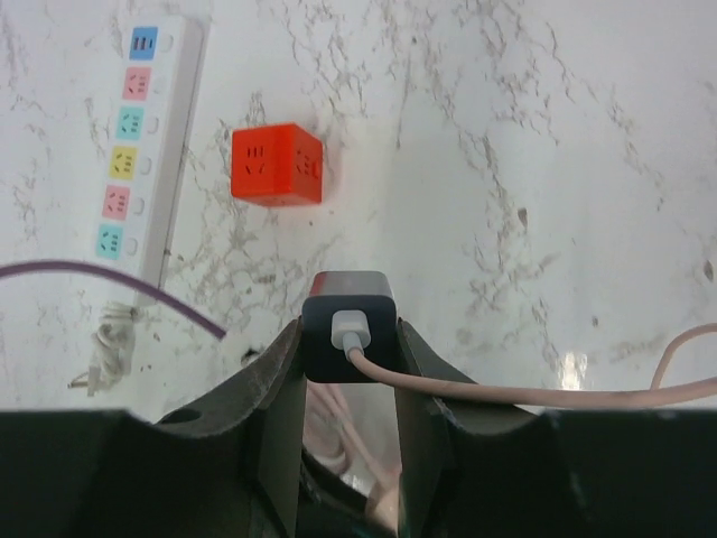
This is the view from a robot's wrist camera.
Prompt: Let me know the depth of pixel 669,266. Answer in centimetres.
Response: 31.0 cm

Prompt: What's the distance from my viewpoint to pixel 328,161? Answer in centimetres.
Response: 40.6 cm

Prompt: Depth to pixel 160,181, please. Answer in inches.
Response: 17.6 in

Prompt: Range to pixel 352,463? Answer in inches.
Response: 15.1 in

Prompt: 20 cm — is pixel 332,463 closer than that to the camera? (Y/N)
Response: Y

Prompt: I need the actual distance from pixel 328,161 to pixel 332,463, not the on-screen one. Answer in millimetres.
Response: 363 mm

